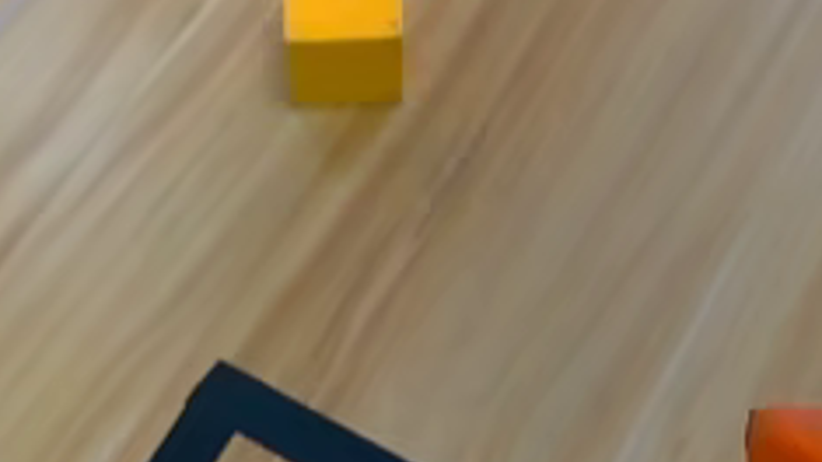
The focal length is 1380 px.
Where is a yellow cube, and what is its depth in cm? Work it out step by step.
Location: (344, 29)
Edges: (285, 28), (404, 28)
Size in the image = 404 - 285 = 119 px
Actual size ≈ 4.1 cm
Depth = focal length × actual size / size in the image = 1380 × 4.1 / 119 = 47.5 cm
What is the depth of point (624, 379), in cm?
44.7
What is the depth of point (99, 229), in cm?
49.0
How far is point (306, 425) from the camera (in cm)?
45.1
